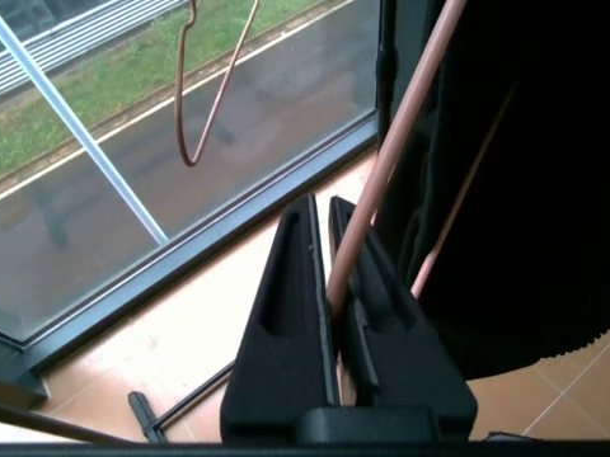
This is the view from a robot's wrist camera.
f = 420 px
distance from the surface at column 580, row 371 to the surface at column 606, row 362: 8 cm
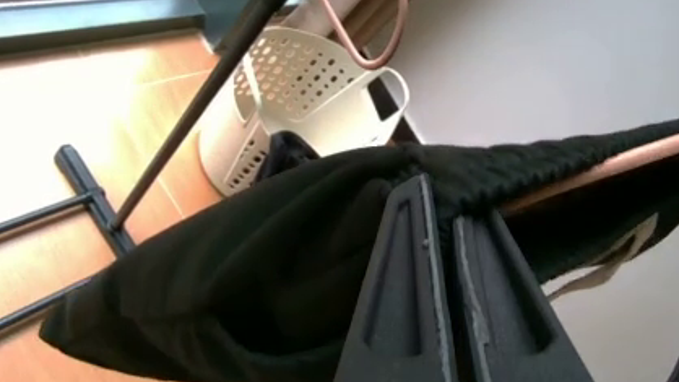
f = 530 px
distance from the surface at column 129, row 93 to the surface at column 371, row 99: 59 cm
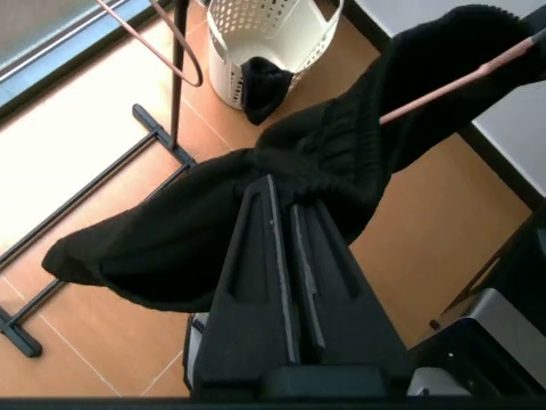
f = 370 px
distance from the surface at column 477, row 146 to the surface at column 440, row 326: 137 cm
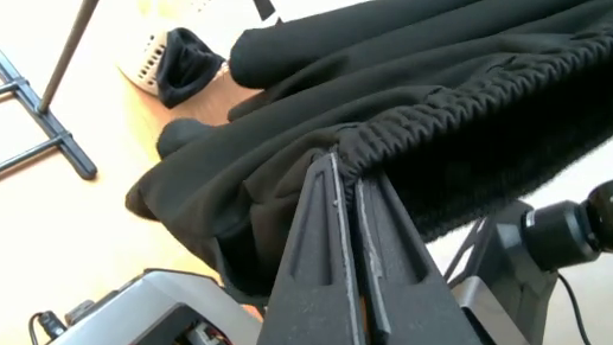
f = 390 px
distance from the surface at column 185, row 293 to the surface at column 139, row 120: 59 cm
